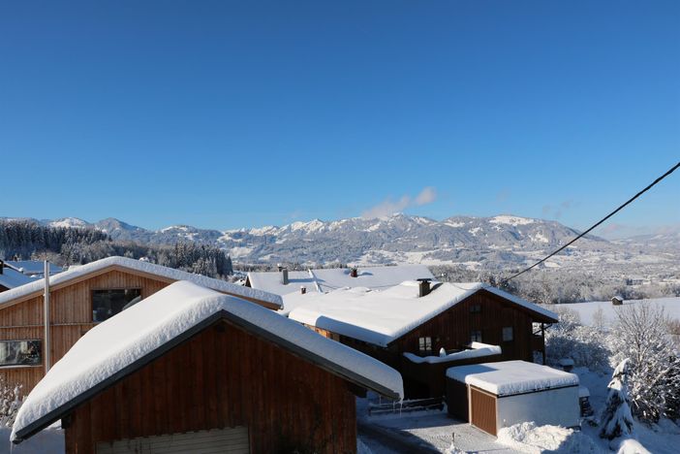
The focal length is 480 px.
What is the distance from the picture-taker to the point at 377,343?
1030 inches

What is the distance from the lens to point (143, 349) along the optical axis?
23.8 feet

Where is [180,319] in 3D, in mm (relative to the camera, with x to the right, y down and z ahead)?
(-2504, 1453, 7539)

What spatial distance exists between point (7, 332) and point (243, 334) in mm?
17041

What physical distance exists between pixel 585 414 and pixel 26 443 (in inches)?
1021

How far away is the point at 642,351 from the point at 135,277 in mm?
31467

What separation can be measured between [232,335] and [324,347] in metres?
1.63

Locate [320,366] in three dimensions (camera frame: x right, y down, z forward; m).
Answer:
(-0.35, 2.46, 8.51)

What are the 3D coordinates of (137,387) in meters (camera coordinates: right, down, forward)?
(-3.38, 2.67, 8.00)

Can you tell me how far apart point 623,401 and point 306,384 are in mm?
21283

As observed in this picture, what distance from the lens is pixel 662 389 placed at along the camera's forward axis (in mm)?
30422

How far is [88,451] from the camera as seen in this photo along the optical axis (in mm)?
7777

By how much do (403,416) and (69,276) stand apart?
16303 mm

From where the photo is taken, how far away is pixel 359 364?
27.6ft

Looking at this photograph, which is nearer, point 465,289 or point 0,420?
point 0,420

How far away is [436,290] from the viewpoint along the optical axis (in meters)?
31.1

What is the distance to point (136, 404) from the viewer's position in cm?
801

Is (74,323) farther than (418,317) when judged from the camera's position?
No

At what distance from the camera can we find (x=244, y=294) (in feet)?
73.0

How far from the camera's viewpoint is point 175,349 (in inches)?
320

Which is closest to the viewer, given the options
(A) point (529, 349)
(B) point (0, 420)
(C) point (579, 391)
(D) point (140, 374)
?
(D) point (140, 374)

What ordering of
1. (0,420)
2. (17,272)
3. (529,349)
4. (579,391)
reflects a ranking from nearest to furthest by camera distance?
1. (0,420)
2. (579,391)
3. (529,349)
4. (17,272)

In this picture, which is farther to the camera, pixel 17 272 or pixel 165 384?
pixel 17 272
